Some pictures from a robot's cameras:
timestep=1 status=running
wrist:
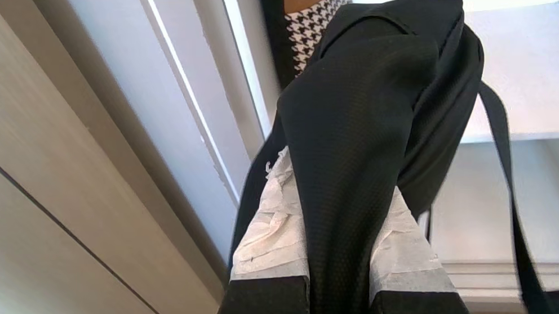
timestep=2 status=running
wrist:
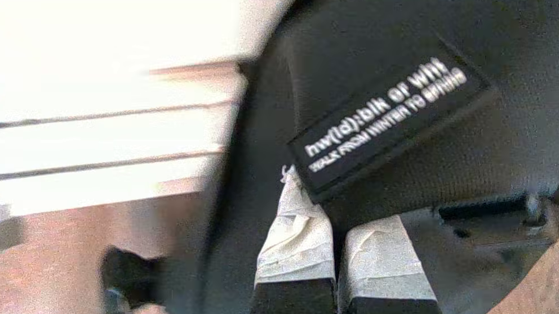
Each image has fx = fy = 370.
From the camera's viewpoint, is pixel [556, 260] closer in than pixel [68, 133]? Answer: No
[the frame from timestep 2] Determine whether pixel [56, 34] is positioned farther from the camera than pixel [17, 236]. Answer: No
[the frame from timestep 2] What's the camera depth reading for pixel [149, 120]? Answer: 31.5 cm
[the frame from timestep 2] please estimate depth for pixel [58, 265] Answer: 37.3 cm
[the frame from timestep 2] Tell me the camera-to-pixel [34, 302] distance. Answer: 37.1 cm
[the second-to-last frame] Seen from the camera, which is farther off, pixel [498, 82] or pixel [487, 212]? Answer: Pixel [487, 212]
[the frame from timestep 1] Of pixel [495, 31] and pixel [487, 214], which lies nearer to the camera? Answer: Pixel [495, 31]
